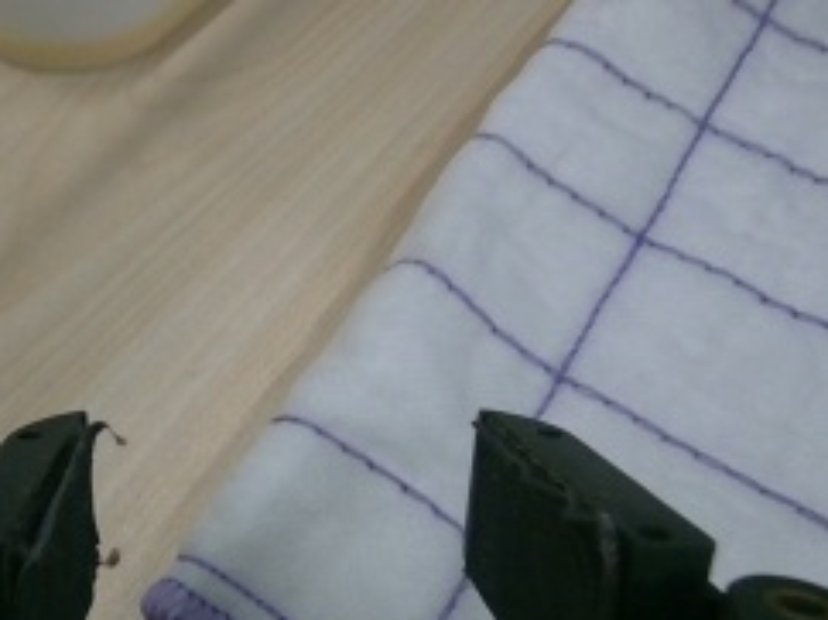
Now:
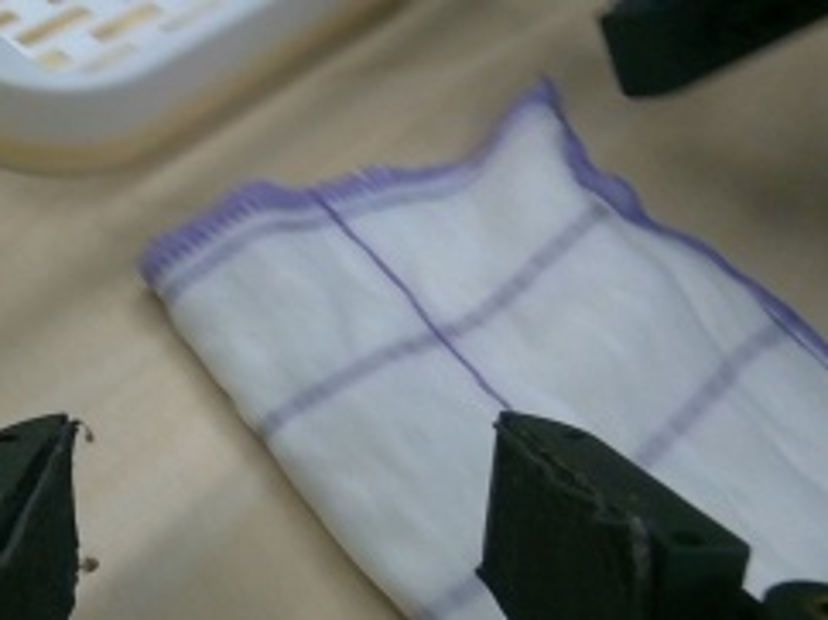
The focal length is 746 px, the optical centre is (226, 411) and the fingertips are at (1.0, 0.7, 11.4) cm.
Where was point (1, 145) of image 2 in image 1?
[41, 50]
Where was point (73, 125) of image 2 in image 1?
[103, 16]
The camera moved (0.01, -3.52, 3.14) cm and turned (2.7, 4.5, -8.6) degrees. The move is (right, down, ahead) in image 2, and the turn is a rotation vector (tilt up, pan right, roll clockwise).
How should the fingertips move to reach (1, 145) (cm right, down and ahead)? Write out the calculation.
Match in image 1: (41, 50)
Lens distortion: small
Corrected for the turn = (41, 50) rotated by (-2.7, -4.5, 8.6) degrees = (37, 58)
Disparity in y = 58 - 145 = -87 px
Pixels from centre = 58 - 411 = -353 px
Depth = (focal length * move down - pixels from centre * move ahead) / disparity = (746 * (-3.52) - (-353) * 3.14) / (-87) = (-2625.92 - (-1108.42)) / (-87) = -1517.5 / (-87) = 17.4 cm
Right of the camera = (x - centre x) * depth / focal length = (1 - 226) * 17.4 / 746 = -5.2 cm
Down from the camera = (y - centre y) * depth / focal length = (145 - 411) * 17.4 / 746 = -6.2 cm
Offset = (right, down, depth) - fingertips = (-5.2, -6.2, 17.4) - (1.0, 0.7, 11.4) = (-6.2, -6.9, 6.0) cm
Would the fingertips close on that exact spot? no
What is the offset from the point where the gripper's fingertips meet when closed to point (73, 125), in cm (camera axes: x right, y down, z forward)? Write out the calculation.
Match in image 1: (103, 16)
Lens distortion: small
Corrected for the turn = (103, 16) rotated by (-2.7, -4.5, 8.6) degrees = (103, 37)
Disparity in y = 37 - 125 = -88 px
Pixels from centre = 37 - 411 = -374 px
Depth = (focal length * move down - pixels from centre * move ahead) / disparity = (746 * (-3.52) - (-374) * 3.14) / (-88) = (-2625.92 - (-1174.36)) / (-88) = -1451.56 / (-88) = 16.5 cm
Right of the camera = (x - centre x) * depth / focal length = (73 - 226) * 16.5 / 746 = -3.4 cm
Down from the camera = (y - centre y) * depth / focal length = (125 - 411) * 16.5 / 746 = -6.3 cm
Offset = (right, down, depth) - fingertips = (-3.4, -6.3, 16.5) - (1.0, 0.7, 11.4) = (-4.4, -7.0, 5.1) cm
Would the fingertips close on that exact spot? no
